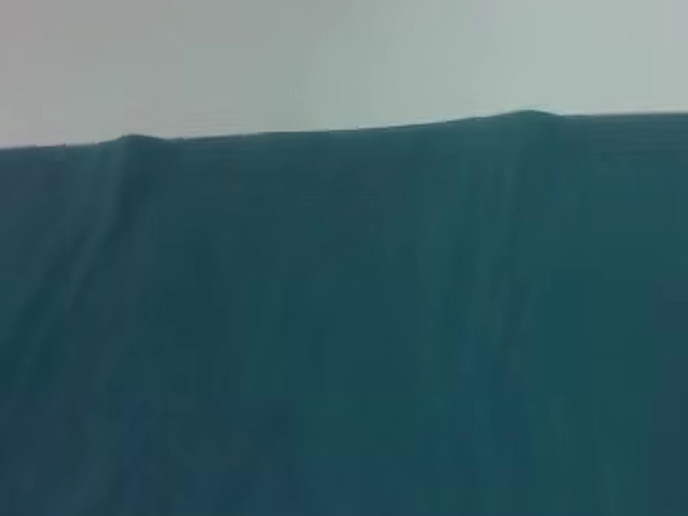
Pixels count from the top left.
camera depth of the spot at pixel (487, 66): 50.6 cm
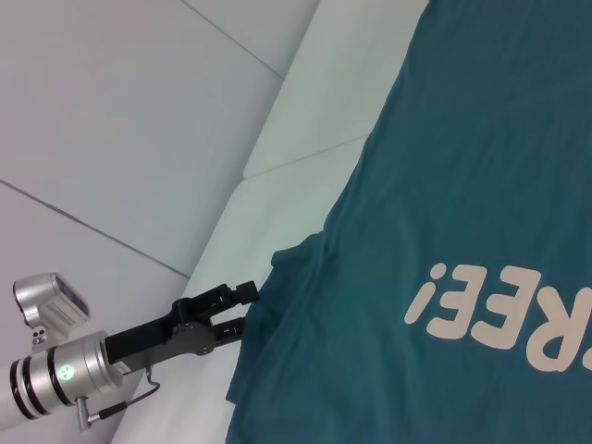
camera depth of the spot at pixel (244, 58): 94.0 cm
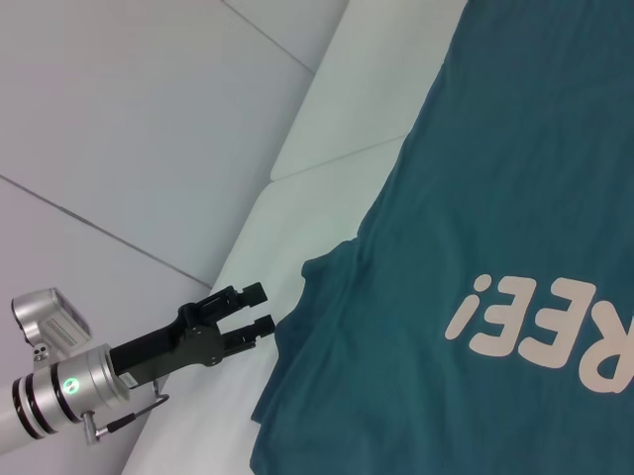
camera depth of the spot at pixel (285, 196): 80.3 cm
